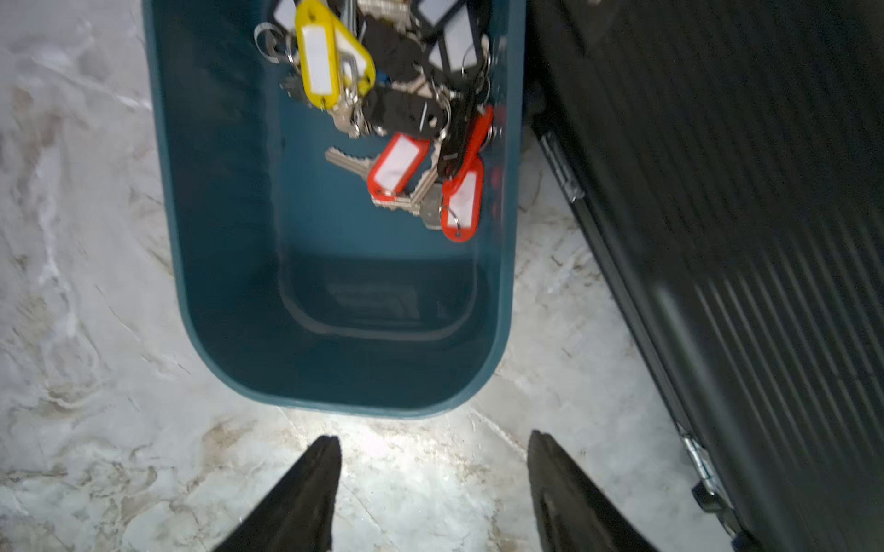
**Could you check if the red tag at [397, 164] is to the left or right of the black case at [717, 190] in this image?**
left

**hey, quick one: if someone slid the red tag at [397, 164] over to the black case at [717, 190], would it be getting closer to the camera or farther from it?**
closer

**If the black case at [717, 190] stays put, which way does the yellow tag at [318, 54] go to reach it, right or left?**
right

